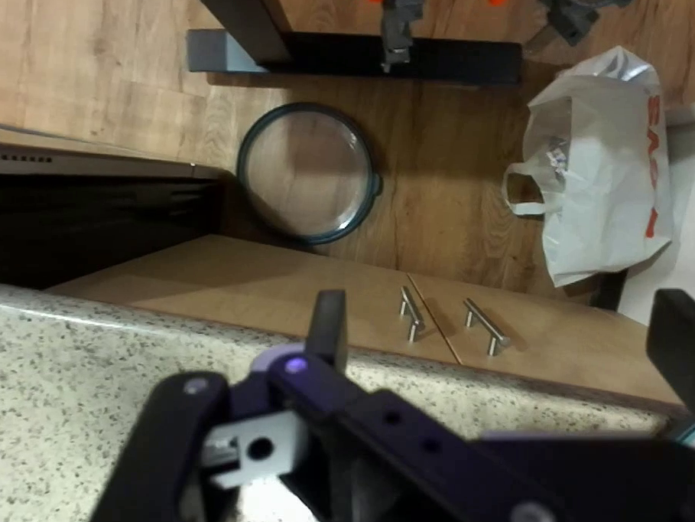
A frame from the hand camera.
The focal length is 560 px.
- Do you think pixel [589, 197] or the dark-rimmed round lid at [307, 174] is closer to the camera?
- pixel [589, 197]
